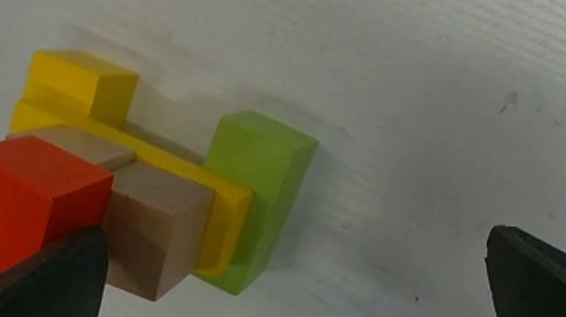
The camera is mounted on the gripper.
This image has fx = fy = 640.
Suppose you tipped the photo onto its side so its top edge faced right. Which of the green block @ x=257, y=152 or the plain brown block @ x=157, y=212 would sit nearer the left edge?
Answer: The plain brown block
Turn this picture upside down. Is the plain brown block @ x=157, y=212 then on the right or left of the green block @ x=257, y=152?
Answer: Right
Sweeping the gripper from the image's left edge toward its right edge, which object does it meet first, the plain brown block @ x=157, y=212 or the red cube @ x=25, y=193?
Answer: The red cube
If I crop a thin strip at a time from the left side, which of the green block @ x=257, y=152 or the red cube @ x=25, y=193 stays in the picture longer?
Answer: The green block
